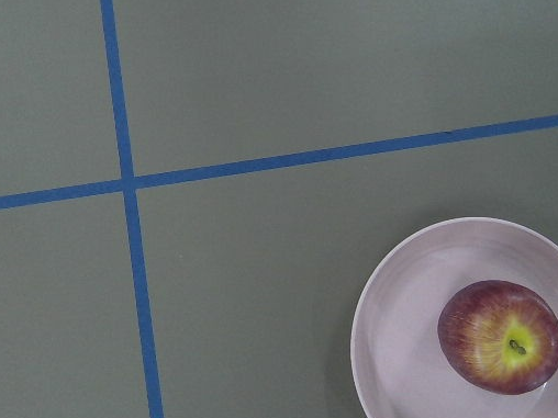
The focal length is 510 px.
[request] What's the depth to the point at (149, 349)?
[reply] 15.5 inches
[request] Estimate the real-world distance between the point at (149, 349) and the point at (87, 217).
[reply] 4.5 inches
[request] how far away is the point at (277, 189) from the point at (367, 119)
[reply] 3.8 inches
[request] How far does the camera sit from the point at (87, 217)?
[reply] 15.9 inches
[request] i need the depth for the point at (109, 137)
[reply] 16.3 inches
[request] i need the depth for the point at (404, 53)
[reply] 17.0 inches
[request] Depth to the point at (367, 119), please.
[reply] 16.7 inches
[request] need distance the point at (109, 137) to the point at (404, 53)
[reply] 10.1 inches
